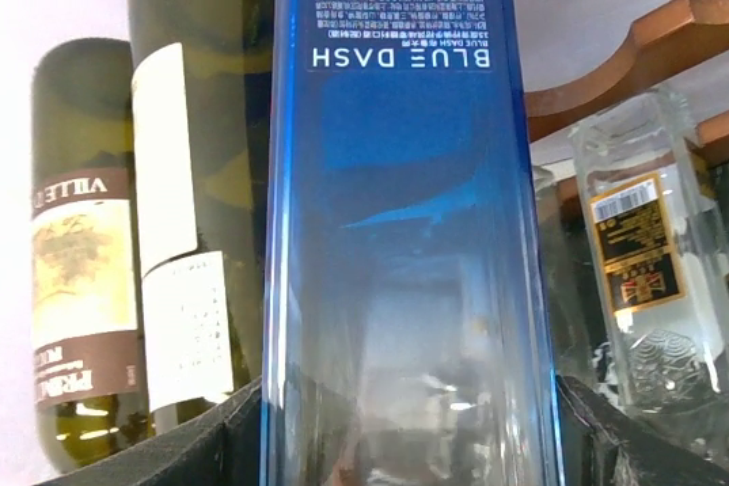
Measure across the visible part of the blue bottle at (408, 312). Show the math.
Physical size ≈ 5.8 cm
Edges: (265, 312), (545, 312)
Size in pixels = 545 - 265 = 280 px
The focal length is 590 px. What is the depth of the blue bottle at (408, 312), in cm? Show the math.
Depth = focal length * physical size / size in pixels = 590 * 5.8 / 280 = 12.2 cm
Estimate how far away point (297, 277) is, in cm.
12.3
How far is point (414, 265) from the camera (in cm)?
12.4
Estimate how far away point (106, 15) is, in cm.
34.9
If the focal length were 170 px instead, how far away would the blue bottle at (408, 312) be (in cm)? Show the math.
Depth = focal length * physical size / size in pixels = 170 * 5.8 / 280 = 3.5 cm
